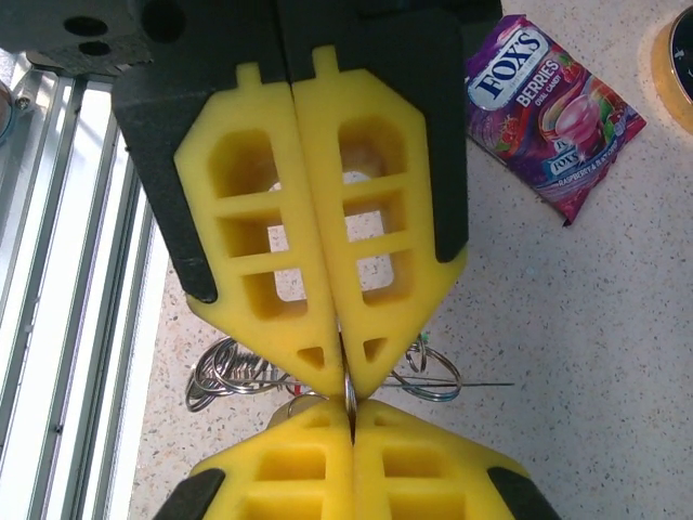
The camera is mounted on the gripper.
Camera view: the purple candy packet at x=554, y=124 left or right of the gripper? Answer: Right
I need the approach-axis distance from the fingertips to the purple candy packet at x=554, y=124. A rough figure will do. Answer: 0.29m
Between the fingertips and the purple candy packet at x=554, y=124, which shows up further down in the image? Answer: The fingertips
